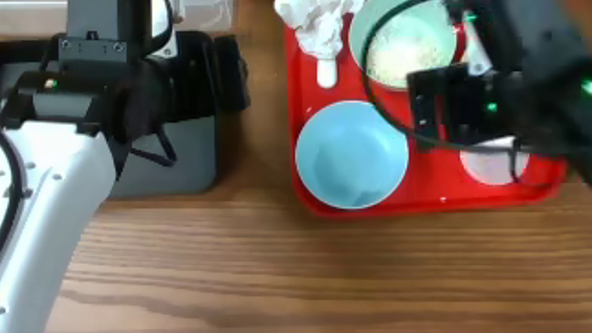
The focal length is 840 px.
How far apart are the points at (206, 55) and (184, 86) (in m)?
0.033
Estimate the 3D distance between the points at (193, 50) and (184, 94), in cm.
3.9
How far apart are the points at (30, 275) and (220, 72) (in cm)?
31.3
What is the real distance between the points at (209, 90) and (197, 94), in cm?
1.2
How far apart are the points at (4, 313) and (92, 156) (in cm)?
12.1
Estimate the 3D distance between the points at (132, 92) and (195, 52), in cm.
14.8
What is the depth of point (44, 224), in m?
0.483
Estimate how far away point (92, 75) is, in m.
0.567
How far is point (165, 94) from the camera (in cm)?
68.4
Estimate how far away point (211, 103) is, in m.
0.726
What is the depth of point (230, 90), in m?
0.743
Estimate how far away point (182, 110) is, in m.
0.731
